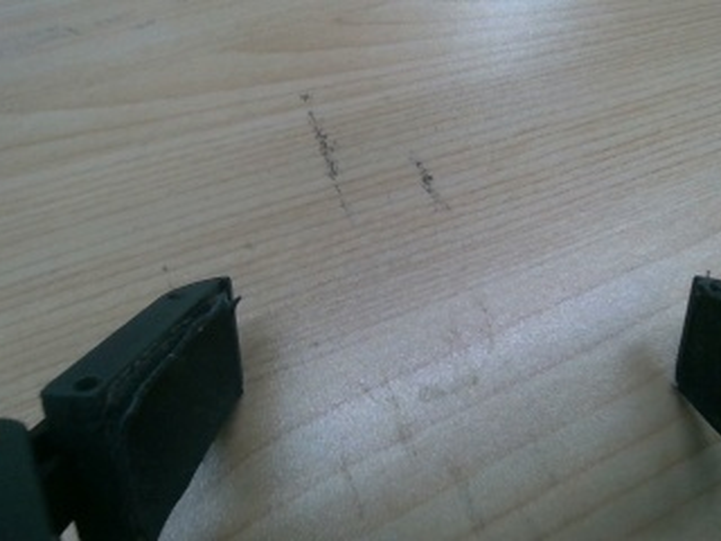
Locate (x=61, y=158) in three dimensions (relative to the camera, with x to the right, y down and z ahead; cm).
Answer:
(-7.5, -2.8, 13.1)

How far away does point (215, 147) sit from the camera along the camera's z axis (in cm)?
12.9

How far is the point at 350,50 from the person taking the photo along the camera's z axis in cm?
14.1

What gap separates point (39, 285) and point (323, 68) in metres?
0.09

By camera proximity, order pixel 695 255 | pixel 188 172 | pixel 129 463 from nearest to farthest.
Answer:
pixel 129 463, pixel 695 255, pixel 188 172

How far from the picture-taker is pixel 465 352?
0.10 m

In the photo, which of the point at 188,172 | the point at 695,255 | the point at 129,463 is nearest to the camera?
the point at 129,463

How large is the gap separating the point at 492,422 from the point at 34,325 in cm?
9.9

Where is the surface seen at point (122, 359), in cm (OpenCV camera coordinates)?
(-3.0, 1.1, 6.5)

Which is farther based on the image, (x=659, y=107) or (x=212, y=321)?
(x=659, y=107)

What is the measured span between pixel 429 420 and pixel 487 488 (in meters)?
0.02

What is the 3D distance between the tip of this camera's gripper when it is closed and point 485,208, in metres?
0.02

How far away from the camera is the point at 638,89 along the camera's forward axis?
5.05 inches

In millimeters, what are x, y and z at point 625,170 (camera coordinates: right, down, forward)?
(67, -25, 117)

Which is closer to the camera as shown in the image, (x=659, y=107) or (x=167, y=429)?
(x=167, y=429)

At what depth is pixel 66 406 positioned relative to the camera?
0.06 m

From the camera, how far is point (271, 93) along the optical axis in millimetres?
136

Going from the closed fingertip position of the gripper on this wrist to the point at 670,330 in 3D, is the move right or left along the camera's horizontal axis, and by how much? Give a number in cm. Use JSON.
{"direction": "right", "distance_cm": 4.6}

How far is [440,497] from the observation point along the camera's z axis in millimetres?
89

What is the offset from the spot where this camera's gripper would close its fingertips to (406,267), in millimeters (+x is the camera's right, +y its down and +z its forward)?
(-10, -3, 0)

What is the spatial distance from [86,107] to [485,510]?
14.0cm

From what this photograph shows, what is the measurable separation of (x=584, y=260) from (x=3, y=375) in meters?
0.13

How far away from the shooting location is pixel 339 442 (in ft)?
0.31

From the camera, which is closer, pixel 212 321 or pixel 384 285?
pixel 212 321

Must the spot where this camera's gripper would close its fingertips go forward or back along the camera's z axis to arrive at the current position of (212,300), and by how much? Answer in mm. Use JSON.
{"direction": "back", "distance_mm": 28}

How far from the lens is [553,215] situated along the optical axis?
113 mm

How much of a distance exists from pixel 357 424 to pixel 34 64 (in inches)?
5.39
